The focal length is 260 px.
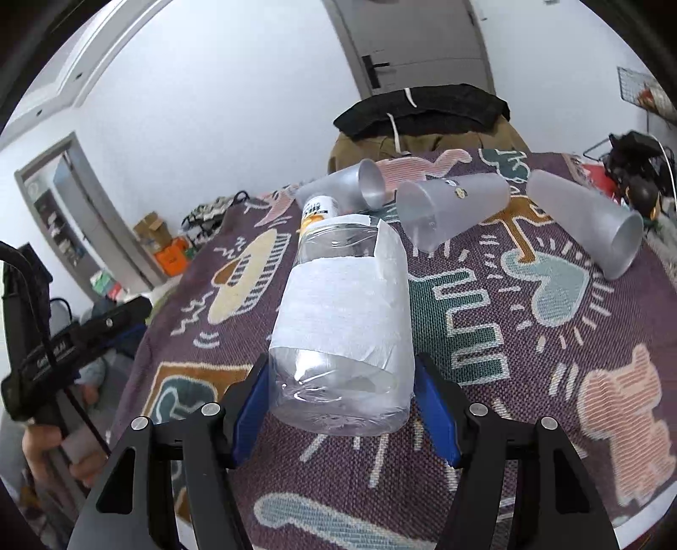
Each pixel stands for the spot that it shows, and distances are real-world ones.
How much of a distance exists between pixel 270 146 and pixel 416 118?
4.379 ft

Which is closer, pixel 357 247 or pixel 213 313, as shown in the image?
pixel 357 247

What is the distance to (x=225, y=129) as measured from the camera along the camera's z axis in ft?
4.77

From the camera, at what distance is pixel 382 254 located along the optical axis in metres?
0.13

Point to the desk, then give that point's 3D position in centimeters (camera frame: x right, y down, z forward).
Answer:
[528,380], at (14.5, 7.0, 15.7)

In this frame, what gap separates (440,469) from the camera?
14.1 cm

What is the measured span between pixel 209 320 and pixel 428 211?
322 mm

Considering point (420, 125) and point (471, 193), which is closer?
point (471, 193)

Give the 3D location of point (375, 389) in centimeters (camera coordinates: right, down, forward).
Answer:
(1.2, 3.6, 9.0)

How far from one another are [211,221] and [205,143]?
2.042ft

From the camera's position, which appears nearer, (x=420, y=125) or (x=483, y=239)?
(x=483, y=239)

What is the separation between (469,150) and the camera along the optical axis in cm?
40.9

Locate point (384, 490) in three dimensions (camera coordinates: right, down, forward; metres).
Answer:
(0.030, 0.140, 0.142)

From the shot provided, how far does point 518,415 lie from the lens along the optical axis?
145 millimetres

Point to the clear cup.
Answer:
(342, 321)

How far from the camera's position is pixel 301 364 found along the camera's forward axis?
9.5 cm

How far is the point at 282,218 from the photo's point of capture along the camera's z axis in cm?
50.7

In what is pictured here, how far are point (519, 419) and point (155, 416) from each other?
39.0 cm

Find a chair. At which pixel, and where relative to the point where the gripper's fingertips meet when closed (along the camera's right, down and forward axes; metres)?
[423, 140], offset (0.216, -0.443, 0.466)

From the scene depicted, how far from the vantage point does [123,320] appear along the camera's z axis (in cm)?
13.3
